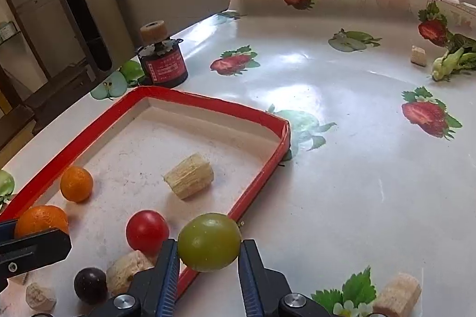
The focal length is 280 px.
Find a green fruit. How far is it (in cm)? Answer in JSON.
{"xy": [209, 241], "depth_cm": 11.4}
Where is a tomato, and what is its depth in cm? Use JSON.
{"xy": [147, 229], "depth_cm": 19.4}
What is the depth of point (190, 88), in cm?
36.4
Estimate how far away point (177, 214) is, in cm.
22.9
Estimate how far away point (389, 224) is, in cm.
17.5
